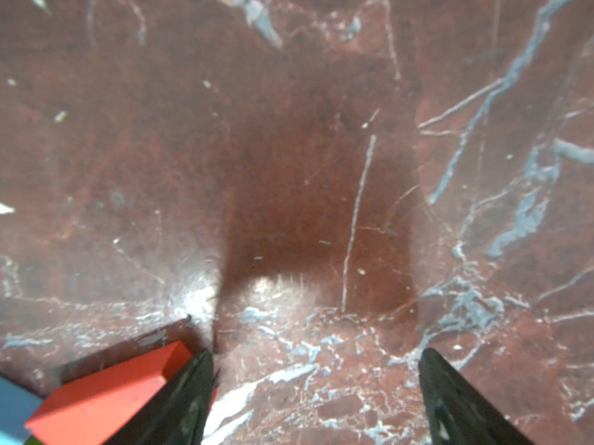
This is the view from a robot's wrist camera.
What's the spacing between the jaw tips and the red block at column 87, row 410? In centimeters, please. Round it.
9
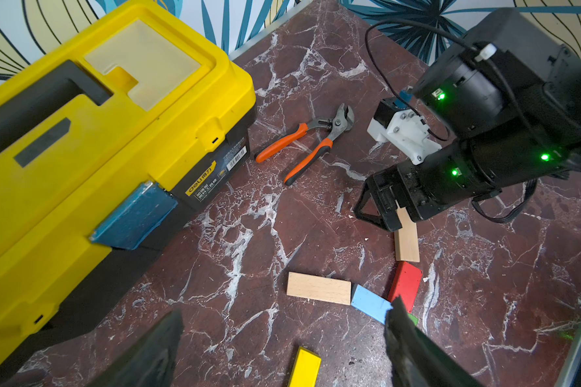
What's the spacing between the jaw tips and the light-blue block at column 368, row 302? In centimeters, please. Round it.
26
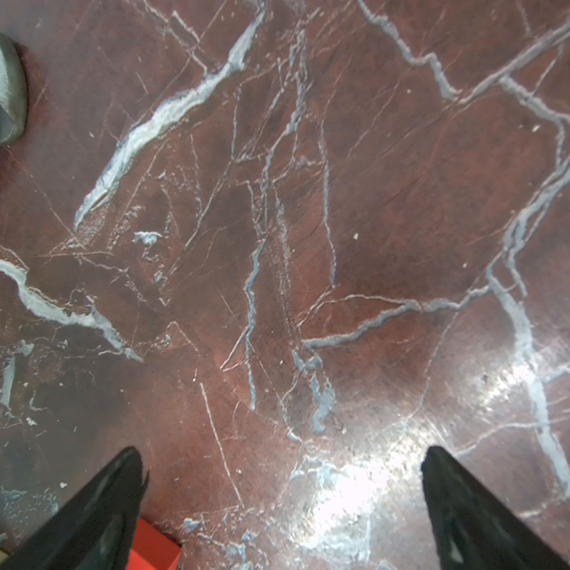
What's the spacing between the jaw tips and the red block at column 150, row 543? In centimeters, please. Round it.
13
